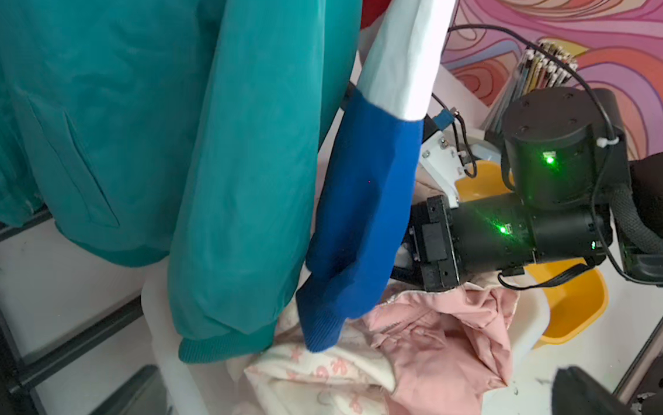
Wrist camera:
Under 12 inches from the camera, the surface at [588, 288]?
no
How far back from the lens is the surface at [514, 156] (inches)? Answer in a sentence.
It's roughly 10.3 inches from the lens.
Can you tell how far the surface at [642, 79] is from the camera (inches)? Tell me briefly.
Roughly 23.1 inches from the viewpoint.
